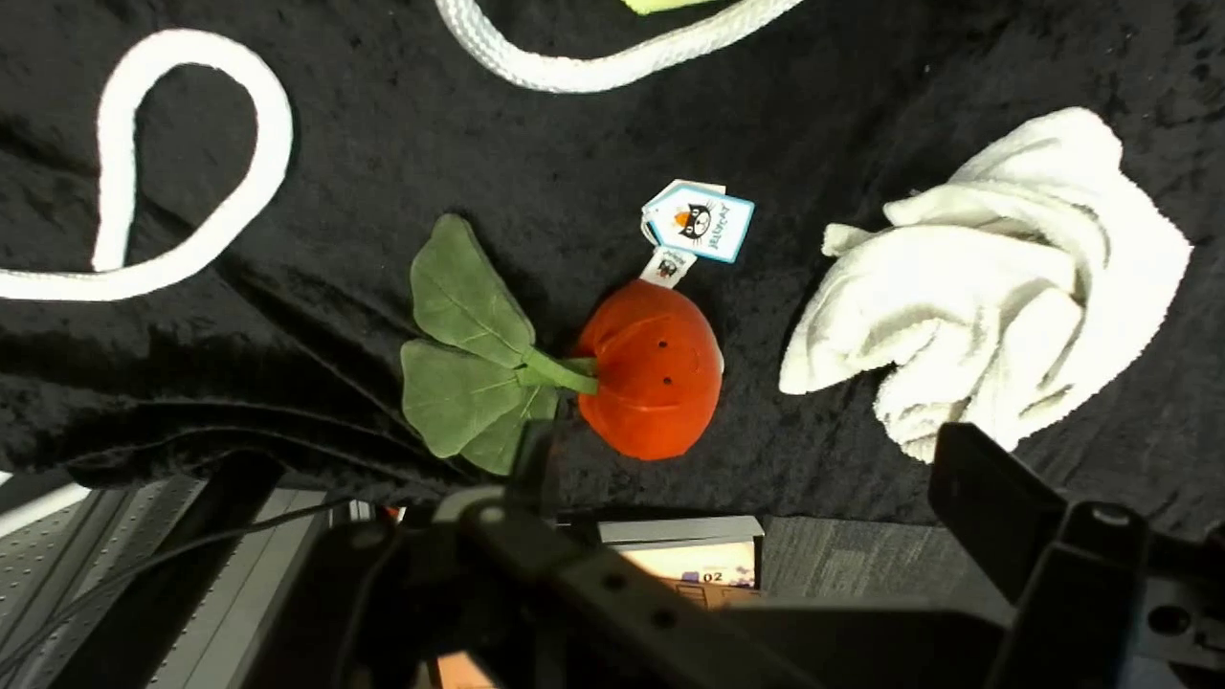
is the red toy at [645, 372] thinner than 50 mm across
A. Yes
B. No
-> B.
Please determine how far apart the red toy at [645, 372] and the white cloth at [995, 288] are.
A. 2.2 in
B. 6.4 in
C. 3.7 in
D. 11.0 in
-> B.
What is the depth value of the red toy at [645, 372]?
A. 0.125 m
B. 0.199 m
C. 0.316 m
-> C.
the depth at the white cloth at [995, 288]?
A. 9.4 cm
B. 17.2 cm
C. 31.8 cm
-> C.
